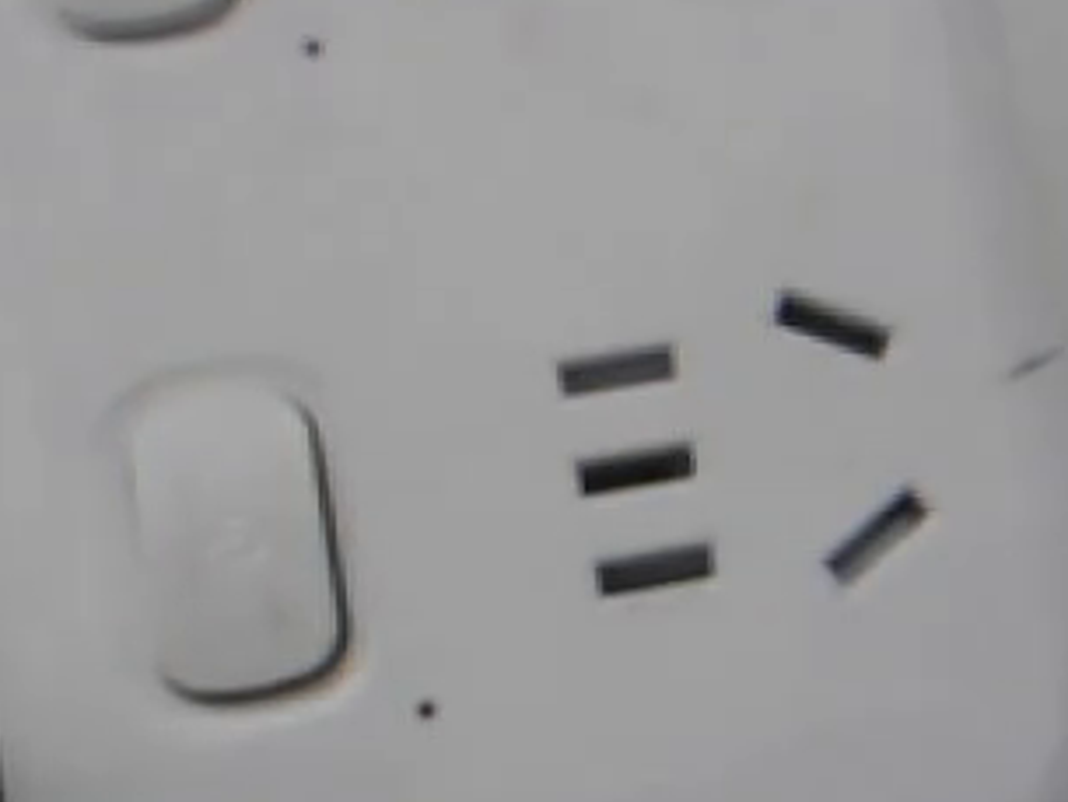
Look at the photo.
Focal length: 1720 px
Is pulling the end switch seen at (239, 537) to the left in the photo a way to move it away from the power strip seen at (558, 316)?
yes

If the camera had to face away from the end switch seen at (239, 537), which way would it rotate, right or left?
right

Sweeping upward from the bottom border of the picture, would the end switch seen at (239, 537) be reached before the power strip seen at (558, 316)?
yes

